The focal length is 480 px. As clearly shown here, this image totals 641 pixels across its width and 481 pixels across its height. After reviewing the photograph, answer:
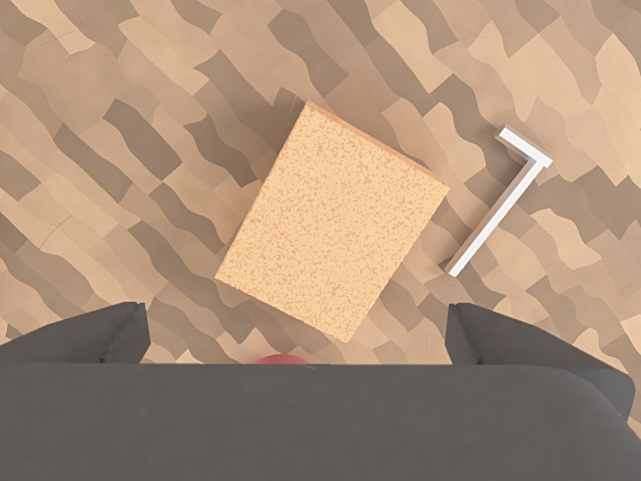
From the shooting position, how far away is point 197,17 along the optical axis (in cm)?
22.6

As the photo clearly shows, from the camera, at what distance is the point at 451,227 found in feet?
0.849

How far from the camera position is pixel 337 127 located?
210 millimetres

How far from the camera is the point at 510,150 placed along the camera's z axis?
0.802 ft

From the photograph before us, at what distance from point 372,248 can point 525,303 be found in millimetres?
106

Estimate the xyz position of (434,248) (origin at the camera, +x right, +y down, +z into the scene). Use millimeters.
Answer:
(62, 4, 263)

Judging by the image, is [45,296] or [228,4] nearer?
[228,4]

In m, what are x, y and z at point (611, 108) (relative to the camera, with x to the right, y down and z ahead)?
(0.143, -0.065, 0.237)

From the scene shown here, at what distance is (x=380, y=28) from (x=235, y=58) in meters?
0.070

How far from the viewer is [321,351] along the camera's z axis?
0.286 m

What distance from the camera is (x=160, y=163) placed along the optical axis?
0.250 meters

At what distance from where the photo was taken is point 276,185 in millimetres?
220

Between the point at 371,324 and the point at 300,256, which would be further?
the point at 371,324

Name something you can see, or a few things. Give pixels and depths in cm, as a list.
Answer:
- box [331,223]: 22.5 cm
- hex key [509,195]: 24.5 cm

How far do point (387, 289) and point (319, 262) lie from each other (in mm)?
57

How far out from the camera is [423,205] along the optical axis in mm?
222

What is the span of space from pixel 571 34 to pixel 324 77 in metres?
0.117

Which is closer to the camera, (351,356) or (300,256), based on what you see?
(300,256)
